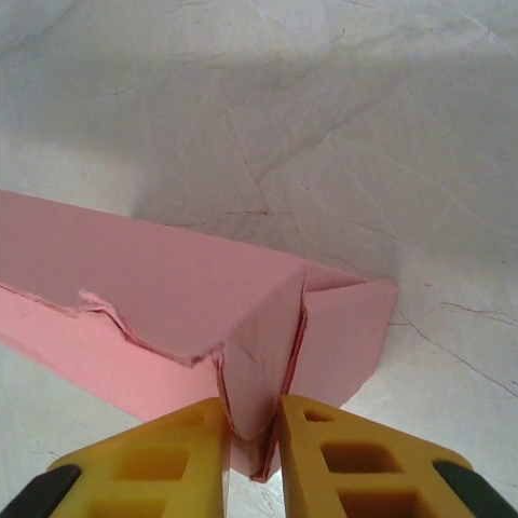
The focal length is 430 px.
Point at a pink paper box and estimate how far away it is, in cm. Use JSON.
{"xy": [159, 317], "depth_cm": 7.9}
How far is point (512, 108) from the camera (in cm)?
15.7
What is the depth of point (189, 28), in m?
0.230
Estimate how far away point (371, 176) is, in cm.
18.2
